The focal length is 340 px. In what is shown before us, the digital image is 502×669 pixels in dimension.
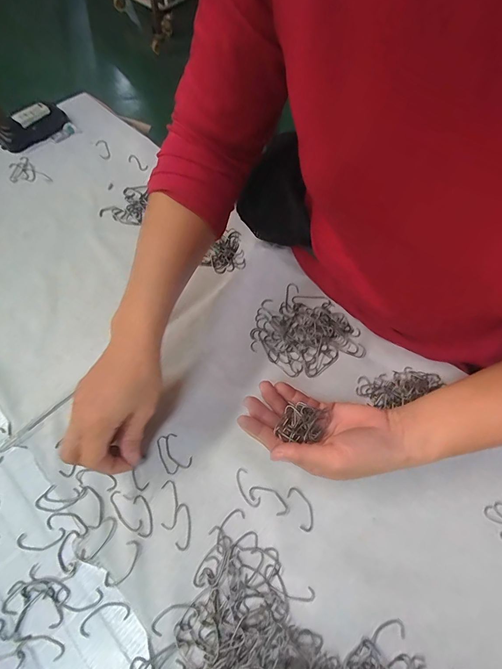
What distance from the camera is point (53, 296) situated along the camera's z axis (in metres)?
0.416

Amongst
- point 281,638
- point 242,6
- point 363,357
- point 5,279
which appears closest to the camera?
point 242,6

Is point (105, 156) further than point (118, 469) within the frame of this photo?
Yes

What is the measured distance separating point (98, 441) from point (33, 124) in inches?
21.54

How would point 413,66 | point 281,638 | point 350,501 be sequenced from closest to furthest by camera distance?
point 413,66, point 281,638, point 350,501

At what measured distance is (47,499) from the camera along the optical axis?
309mm

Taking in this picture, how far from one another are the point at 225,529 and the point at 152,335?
0.184m

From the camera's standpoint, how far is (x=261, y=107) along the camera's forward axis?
11.21 inches

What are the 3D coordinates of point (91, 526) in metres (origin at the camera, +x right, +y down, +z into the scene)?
(-0.141, 0.171, 0.299)

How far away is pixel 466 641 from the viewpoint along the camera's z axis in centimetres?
26.4

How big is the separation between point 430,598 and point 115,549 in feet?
0.884

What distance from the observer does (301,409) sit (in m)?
0.318

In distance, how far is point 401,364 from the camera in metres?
0.375

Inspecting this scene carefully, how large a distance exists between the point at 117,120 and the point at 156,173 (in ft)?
1.199

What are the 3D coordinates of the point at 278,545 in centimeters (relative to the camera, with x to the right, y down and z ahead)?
(2.4, 18.6, 29.4)

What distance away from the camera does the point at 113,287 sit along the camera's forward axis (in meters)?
0.422

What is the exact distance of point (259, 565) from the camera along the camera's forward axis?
28.7cm

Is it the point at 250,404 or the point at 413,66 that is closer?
the point at 413,66

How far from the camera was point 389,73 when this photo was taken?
0.170m

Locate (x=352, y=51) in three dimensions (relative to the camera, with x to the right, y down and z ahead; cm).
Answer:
(4.9, -13.8, 17.3)

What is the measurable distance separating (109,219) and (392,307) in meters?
0.388

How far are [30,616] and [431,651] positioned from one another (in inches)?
12.61

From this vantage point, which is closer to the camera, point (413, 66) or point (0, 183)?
point (413, 66)
